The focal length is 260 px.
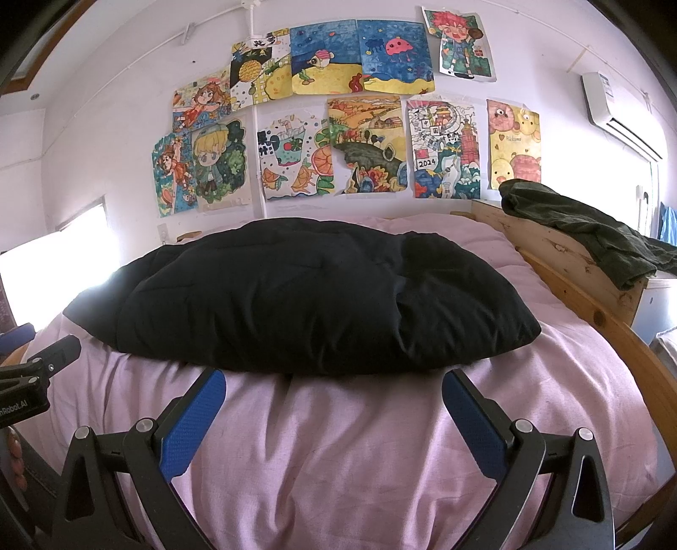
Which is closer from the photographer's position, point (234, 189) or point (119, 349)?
point (119, 349)

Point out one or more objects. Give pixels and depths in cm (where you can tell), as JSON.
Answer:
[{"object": "pink cover", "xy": [339, 457], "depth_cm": 14.4}, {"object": "dark green garment", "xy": [593, 229]}, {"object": "air conditioner", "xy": [618, 114]}]

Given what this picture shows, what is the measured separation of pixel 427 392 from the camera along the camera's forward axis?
17.0 centimetres

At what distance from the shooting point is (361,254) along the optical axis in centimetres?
24.1

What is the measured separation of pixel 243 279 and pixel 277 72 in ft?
2.943

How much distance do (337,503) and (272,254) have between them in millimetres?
191

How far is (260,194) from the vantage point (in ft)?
2.881

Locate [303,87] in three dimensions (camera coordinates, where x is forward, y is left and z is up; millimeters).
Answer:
(675, 109, 697)

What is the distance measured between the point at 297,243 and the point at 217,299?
0.086 meters

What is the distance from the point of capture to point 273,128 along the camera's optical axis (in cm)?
76.8

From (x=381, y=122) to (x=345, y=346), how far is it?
838 millimetres

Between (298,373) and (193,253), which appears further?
(193,253)

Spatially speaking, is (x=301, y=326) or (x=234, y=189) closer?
(x=301, y=326)

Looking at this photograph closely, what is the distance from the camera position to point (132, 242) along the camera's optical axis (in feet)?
3.388

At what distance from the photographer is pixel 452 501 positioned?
0.339 ft

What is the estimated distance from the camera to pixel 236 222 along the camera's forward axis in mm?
933

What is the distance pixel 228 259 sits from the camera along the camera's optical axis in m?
0.208

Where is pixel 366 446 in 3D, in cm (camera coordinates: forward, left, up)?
(14.6, -2.0, -9.9)
